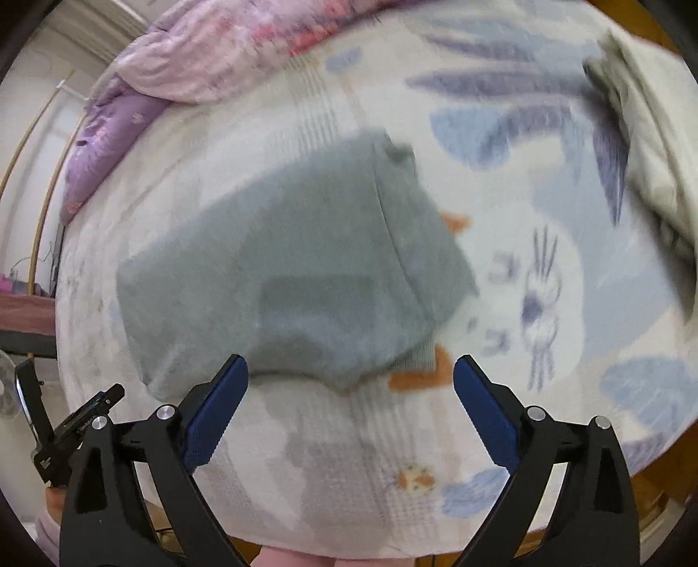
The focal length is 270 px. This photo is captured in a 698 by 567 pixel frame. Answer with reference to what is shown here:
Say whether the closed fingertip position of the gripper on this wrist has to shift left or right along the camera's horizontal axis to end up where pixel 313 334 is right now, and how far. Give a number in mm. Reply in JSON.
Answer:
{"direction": "left", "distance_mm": 31}

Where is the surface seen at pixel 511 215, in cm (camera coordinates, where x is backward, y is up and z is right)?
(-20.6, 6.2, 14.7)

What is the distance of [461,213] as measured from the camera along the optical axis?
220 millimetres

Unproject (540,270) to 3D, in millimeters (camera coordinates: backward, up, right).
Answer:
(-192, 12, 168)

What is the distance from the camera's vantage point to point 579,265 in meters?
0.18

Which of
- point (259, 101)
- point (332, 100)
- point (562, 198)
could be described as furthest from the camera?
point (259, 101)

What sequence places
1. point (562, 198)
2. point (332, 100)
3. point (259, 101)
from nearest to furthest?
1. point (562, 198)
2. point (332, 100)
3. point (259, 101)

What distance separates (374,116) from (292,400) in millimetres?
322

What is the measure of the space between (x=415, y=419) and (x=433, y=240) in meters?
0.15

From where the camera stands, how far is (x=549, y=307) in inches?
7.29

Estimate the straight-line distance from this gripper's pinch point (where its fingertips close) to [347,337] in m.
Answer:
0.09

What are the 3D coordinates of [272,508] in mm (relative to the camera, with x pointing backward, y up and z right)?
(-218, -258, -88)

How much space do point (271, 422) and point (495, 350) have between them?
0.723 ft

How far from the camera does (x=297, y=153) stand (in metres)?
0.30

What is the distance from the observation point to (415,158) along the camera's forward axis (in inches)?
9.61

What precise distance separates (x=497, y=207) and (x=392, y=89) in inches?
8.10

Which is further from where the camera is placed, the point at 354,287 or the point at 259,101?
the point at 259,101

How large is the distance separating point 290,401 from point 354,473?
91mm

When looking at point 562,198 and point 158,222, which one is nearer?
point 562,198

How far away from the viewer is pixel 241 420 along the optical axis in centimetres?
24.7

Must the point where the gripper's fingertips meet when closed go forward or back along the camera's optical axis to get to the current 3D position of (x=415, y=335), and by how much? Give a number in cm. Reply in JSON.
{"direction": "forward", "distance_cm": 7.6}

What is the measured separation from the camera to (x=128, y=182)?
466mm

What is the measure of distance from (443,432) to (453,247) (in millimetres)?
156

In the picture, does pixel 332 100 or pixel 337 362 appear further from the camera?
pixel 332 100

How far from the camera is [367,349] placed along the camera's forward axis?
0.21 meters

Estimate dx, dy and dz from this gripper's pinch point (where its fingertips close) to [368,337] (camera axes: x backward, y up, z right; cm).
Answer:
(-8.5, -0.7, 1.5)

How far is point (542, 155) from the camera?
0.20 m
